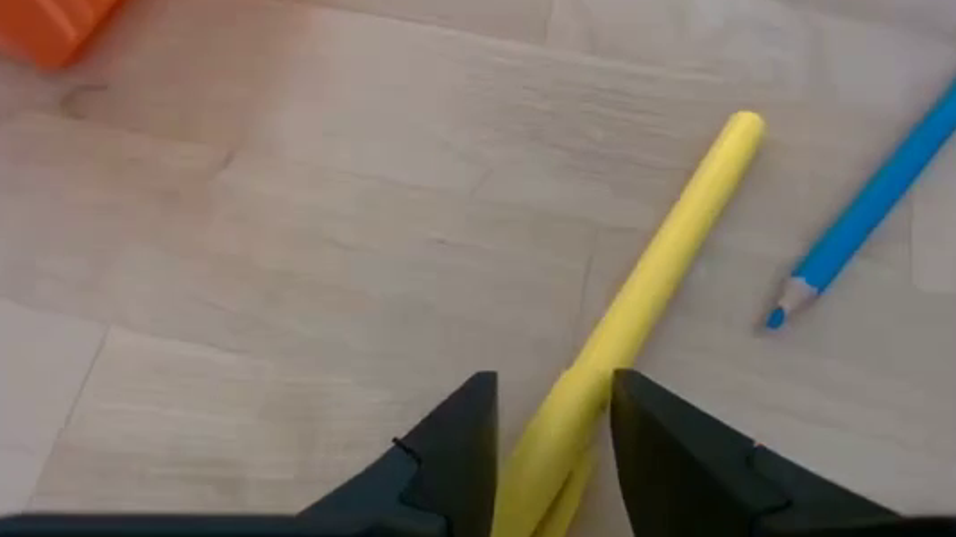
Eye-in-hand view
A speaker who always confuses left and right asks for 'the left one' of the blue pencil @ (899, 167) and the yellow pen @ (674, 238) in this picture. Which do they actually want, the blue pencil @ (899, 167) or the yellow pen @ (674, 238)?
the blue pencil
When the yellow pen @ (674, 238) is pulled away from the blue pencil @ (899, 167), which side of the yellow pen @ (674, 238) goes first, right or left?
left
